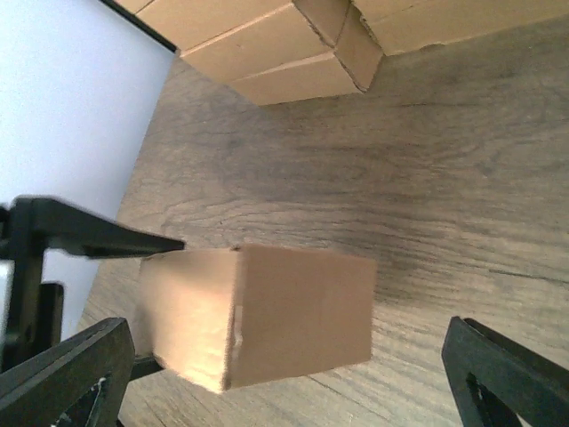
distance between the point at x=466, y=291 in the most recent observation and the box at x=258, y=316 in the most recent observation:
17.1 centimetres
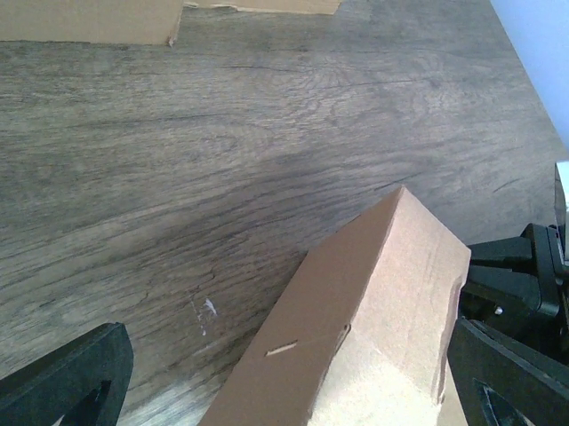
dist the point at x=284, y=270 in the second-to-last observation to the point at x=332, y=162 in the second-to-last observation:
22.4 centimetres
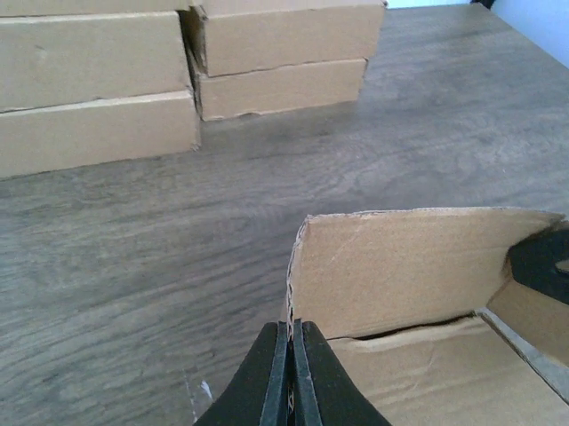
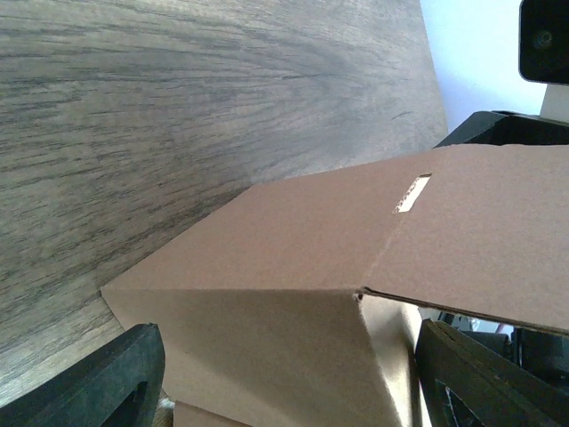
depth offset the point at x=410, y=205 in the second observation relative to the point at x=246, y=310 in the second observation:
-4.8 centimetres
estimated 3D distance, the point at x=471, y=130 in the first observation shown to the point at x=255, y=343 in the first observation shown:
24.3 centimetres
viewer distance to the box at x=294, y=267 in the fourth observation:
8.5 centimetres
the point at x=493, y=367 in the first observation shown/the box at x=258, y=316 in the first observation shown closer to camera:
the point at x=493, y=367 in the first observation shown
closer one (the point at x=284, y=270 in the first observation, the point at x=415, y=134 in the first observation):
the point at x=284, y=270 in the first observation
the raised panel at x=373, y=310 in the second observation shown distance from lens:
14.6 centimetres
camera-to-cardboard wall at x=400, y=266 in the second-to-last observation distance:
12.8 centimetres
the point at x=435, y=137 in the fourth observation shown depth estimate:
51.7 centimetres
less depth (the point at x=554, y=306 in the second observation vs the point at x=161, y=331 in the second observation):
the point at x=554, y=306 in the second observation
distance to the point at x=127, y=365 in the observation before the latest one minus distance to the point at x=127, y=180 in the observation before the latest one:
-8.3 centimetres
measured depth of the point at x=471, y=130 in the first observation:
27.9 centimetres
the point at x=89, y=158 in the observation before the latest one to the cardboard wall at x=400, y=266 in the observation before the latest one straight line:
28.3 centimetres
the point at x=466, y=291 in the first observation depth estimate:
24.6 centimetres
